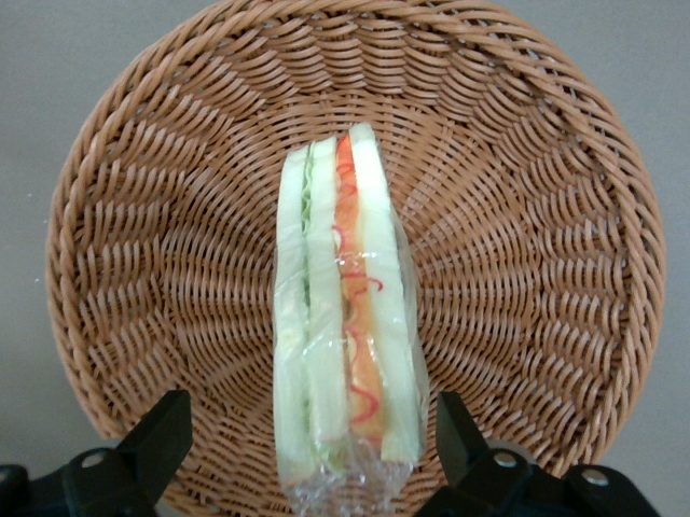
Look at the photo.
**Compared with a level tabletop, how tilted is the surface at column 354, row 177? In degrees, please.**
42

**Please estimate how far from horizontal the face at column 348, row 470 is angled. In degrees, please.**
13

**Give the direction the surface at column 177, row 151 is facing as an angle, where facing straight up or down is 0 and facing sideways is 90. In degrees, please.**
60

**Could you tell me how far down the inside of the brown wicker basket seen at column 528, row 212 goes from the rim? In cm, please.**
4.9

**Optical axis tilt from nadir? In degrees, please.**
12

